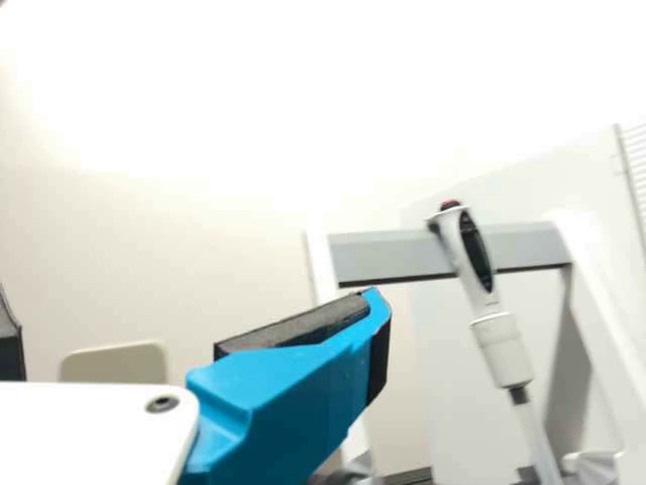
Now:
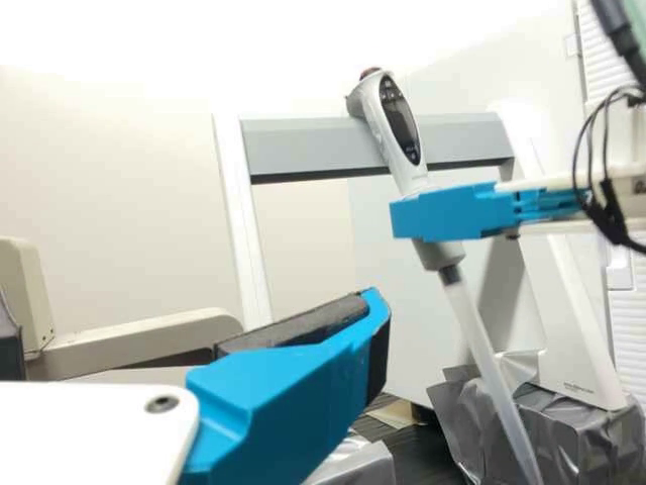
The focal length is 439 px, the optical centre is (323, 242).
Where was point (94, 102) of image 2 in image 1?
[177, 202]
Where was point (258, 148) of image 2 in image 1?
[344, 256]
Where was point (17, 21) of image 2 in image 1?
[119, 137]
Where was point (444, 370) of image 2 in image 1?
[517, 469]
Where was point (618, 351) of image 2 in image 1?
out of view
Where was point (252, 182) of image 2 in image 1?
[340, 287]
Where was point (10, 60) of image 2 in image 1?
[111, 168]
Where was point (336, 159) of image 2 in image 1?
[410, 266]
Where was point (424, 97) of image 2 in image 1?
[479, 202]
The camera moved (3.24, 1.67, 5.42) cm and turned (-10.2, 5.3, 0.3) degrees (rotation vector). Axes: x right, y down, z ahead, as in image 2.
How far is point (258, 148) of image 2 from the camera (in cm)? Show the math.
In image 1: (344, 256)
Lens distortion: small
With the camera's turn undone = (344, 256) rotated by (10.2, -5.3, -0.3) degrees = (303, 177)
Parallax in x = 303 − 258 = 45 px
Pixels from centre = 303 − 323 = -20 px
Depth = (focal length × move right − pixels from centre × move ahead) / parallax = (439 × 3.24 − (-20) × 5.42) / 45 = (1422.36 − (-108.4)) / 45 = 1530.76 / 45 = 34.0 cm
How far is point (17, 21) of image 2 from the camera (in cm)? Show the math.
In image 1: (119, 137)
Lens distortion: small
With the camera's turn undone = (119, 137) rotated by (10.2, -5.3, -0.3) degrees = (51, 43)
Parallax in x = 51 − 17 = 34 px
Pixels from centre = 51 − 323 = -272 px
Depth = (focal length × move right − pixels from centre × move ahead) / parallax = (439 × 3.24 − (-272) × 5.42) / 34 = (1422.36 − (-1474.24)) / 34 = 2896.6 / 34 = 85.2 cm
